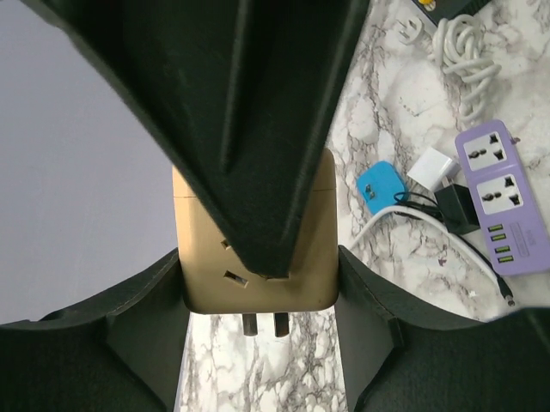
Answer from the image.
If you slide a sheet of paper down over the printed photo from its top edge, which of the blue plug adapter or the marble gets hidden first? -> The marble
After spinning the image a full circle, would the blue plug adapter lie right or left of centre? -> Right
If I widen the canvas only on the side where the marble lies relative to the gripper, do I extend the right or left edge? -> Right
Would shoving the marble leftward bring it closer to the middle of the picture? -> Yes
If I poke the black plug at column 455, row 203 on its right side, will it slide toward the centre of the photo? -> Yes
If x were measured leftward from the right edge, which of the black plug and the image centre would have the higher x, the object or the centre? -> The centre
